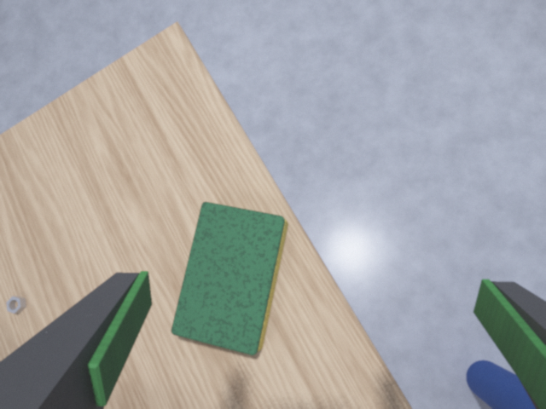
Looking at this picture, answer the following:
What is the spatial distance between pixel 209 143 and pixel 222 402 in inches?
8.20

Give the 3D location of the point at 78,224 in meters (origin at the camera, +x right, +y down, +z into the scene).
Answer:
(-0.171, 0.018, 0.361)

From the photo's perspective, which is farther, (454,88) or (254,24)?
(254,24)

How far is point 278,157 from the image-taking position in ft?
3.983

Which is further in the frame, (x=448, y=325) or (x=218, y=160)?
(x=448, y=325)

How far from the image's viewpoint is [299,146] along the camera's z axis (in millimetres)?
1210

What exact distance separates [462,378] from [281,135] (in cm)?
80.9

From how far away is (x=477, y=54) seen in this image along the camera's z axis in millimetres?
1173

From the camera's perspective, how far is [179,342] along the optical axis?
326mm

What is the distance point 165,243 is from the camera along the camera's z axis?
1.128ft

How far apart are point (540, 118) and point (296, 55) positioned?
0.706 meters

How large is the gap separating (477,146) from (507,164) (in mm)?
89

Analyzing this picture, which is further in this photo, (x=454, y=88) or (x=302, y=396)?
(x=454, y=88)

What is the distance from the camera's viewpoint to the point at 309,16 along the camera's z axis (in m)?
1.285

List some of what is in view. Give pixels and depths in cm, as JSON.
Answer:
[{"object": "nut", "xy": [12, 304], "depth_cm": 35.3}, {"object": "sponge", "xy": [230, 278], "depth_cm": 30.3}]

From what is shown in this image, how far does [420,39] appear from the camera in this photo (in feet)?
3.970

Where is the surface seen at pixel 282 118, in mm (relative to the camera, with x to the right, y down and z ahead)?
(29, -258, 1235)

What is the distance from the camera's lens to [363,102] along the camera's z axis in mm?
1203
